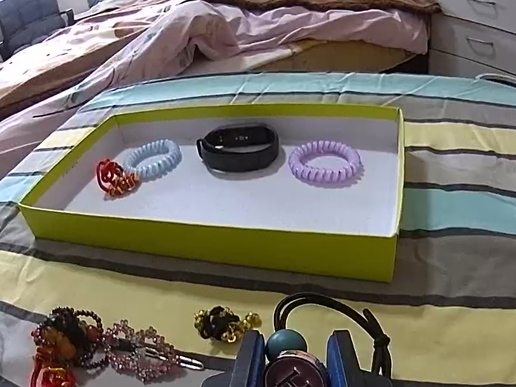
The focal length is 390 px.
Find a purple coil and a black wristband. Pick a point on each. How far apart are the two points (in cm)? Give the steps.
Purple coil: at (307, 172), depth ~ 27.8 cm
Black wristband: at (239, 155), depth ~ 28.8 cm
Offset in the image plane ~ 5.2 cm
Depth offset = 28.8 - 27.8 = 1.0 cm
Distance = sqrt(offset in the image plane**2 + depth offset**2) = sqrt(5.2**2 + 1.0**2) = 5.3 cm
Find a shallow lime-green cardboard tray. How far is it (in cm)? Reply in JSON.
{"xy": [318, 253], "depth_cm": 20.5}
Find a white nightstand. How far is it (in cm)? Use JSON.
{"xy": [509, 26], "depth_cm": 92.1}
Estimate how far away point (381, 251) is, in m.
0.194
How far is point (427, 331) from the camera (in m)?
0.186
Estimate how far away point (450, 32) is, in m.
1.095
